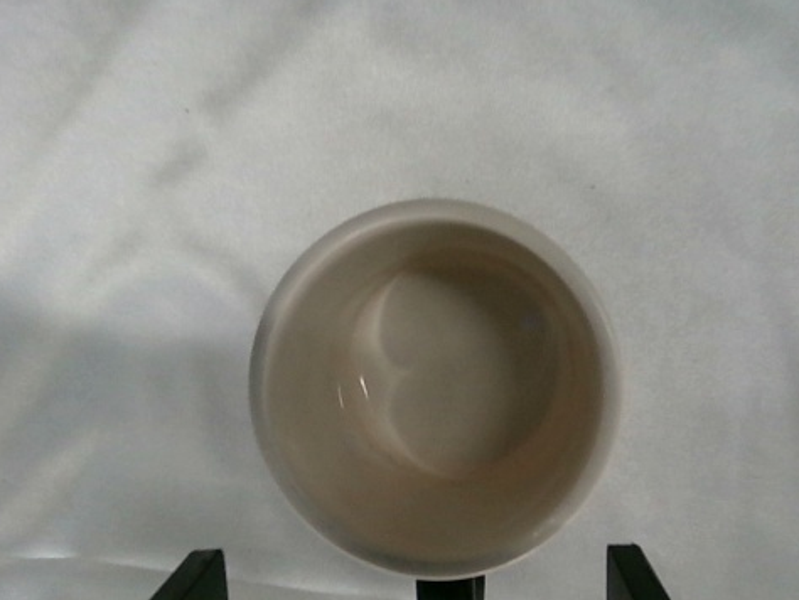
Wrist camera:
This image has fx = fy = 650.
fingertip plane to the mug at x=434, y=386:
92 mm
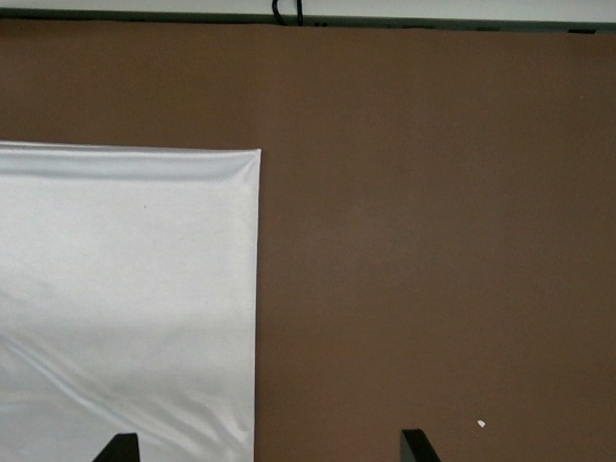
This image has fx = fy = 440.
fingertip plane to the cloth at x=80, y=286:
369 mm
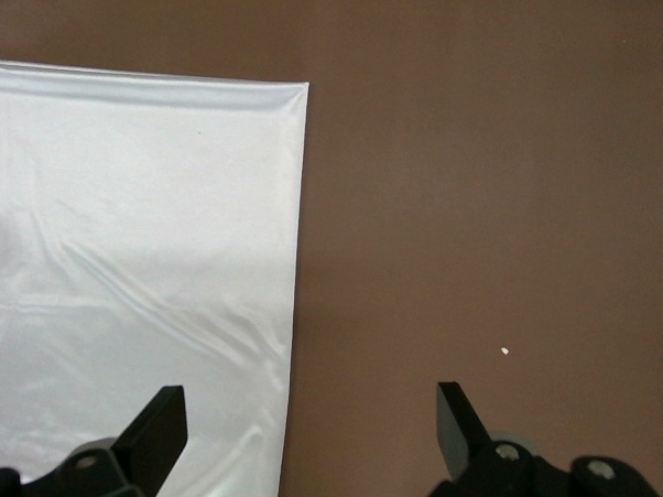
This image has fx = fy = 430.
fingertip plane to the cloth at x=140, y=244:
367 mm
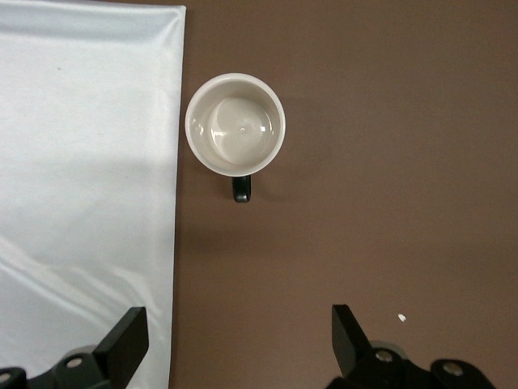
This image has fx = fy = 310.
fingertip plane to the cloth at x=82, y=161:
213 mm
